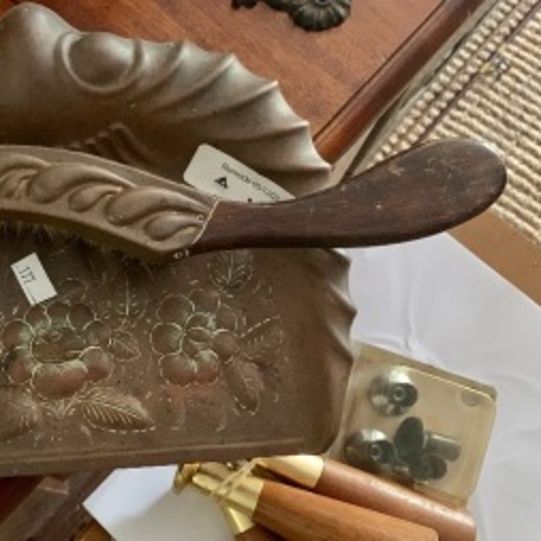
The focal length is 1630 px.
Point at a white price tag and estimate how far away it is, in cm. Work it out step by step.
Location: (232, 178)
Endpoints: (191, 163), (291, 197)
Span in pixels = sqrt((291 - 191)^2 + (197 - 163)^2) = 106 px
Real span: about 4.5 cm
Distance = focal length * real span / span in pixels = 1630 * 4.5 / 106 = 69.2 cm
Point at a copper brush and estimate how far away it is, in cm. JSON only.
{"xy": [129, 204], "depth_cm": 65.4}
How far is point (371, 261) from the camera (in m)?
0.976
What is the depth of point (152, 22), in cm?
76.8
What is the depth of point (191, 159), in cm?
70.0
